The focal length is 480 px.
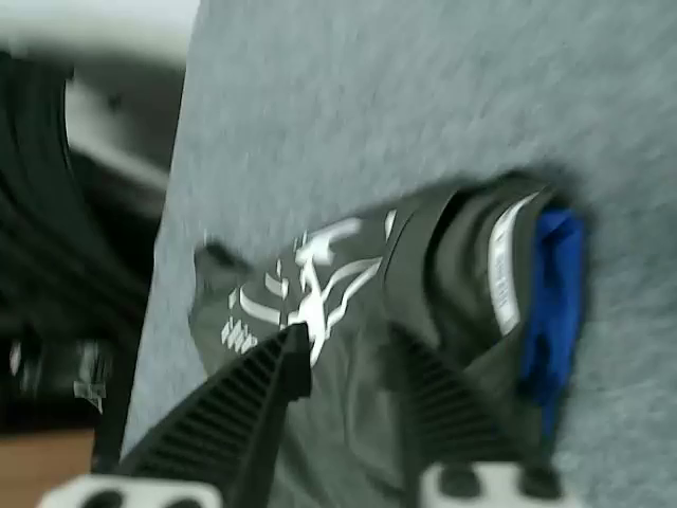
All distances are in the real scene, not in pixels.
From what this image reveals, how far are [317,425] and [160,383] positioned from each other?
201 mm

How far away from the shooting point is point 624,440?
0.769 ft

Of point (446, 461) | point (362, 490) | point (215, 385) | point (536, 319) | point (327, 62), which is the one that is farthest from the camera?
point (327, 62)

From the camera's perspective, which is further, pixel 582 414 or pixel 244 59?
pixel 244 59

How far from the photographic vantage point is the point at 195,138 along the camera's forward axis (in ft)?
1.55

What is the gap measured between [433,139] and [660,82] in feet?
0.43

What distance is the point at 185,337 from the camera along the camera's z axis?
42.2 centimetres

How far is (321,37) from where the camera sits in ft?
1.34

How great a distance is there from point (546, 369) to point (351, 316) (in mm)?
104

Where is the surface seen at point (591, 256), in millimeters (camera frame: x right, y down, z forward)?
(138, 1, 260)

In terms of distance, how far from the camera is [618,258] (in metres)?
0.25

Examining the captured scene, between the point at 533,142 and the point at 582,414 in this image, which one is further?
the point at 533,142

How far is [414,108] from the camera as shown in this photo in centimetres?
34.3

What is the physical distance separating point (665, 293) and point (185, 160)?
408 millimetres

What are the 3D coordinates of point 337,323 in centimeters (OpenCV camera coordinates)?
(0.1, 3.9, 27.5)

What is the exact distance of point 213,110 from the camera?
46.7cm

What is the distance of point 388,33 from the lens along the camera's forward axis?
1.215 ft
